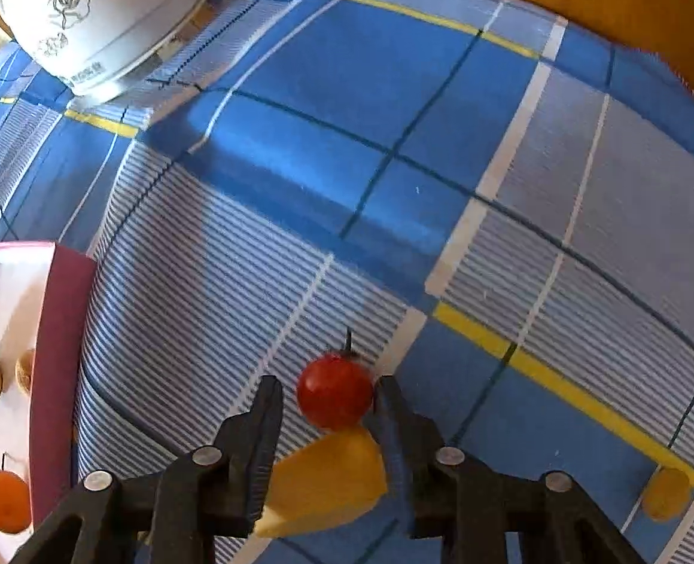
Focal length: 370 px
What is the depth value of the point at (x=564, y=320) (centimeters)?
About 12.3 cm.

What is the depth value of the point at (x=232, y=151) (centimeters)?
About 16.3 cm.

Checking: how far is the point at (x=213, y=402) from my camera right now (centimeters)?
About 13.8 cm.

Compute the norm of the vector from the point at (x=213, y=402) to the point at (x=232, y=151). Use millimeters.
About 116 mm.

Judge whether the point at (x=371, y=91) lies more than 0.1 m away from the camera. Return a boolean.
True

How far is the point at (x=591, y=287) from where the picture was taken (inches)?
About 4.9 in.

